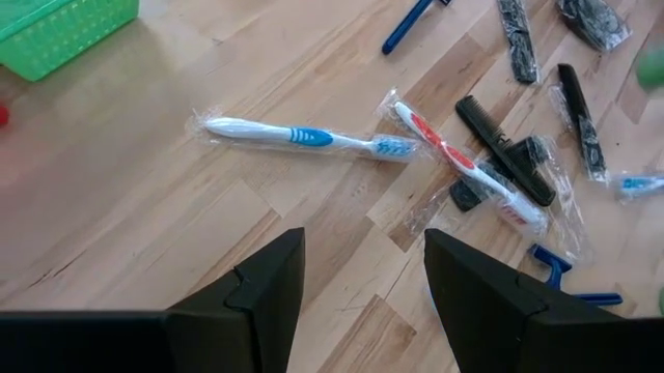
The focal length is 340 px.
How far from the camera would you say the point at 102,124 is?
~0.227 meters
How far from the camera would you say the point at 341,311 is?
~0.241 meters
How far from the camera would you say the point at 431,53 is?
~0.330 meters
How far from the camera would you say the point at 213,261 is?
~0.225 meters
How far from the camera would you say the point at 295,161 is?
~0.261 meters
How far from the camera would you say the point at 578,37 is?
~0.406 meters
